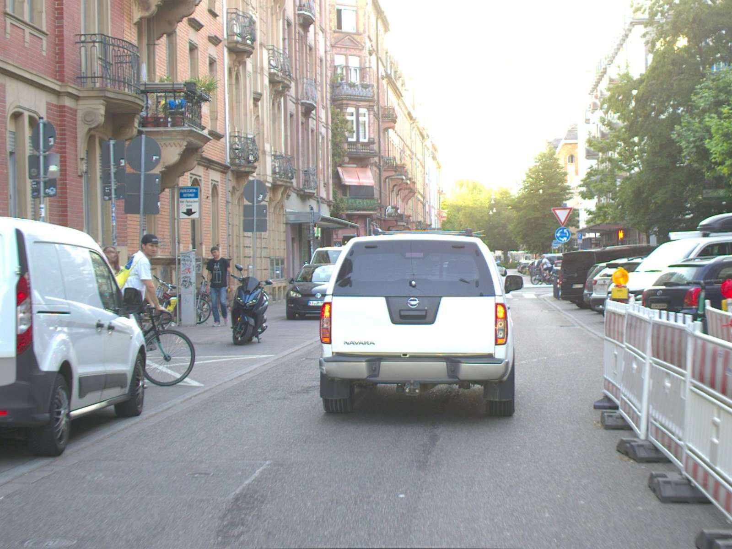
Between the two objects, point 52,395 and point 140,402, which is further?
point 140,402

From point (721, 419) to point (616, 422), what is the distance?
16.7 ft

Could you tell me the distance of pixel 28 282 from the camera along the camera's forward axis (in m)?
11.3

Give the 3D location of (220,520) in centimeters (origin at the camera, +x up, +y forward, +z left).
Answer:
(-144, 921, 86)

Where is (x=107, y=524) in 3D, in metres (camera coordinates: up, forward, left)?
(-1.43, 9.08, 1.50)

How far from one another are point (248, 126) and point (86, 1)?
61.4ft

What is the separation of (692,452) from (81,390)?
484cm

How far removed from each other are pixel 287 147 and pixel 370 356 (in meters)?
42.0

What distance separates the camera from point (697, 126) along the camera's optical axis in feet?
193

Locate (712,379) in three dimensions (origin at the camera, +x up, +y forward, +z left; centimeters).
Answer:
(-63, 942, -208)

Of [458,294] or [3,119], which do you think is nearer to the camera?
[458,294]

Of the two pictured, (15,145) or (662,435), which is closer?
(662,435)

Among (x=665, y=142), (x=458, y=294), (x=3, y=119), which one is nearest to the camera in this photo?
(x=458, y=294)

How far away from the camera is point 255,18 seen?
48157mm

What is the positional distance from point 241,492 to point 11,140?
15.0 m

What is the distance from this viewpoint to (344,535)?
8.74 metres

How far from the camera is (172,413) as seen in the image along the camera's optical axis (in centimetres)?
1551

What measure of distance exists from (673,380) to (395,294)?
345cm

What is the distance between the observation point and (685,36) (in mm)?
58804

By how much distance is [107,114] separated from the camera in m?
28.2

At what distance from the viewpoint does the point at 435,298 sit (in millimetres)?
14070

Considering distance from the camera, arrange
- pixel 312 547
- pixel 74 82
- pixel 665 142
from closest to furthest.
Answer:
pixel 312 547, pixel 74 82, pixel 665 142

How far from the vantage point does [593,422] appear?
15.0 m
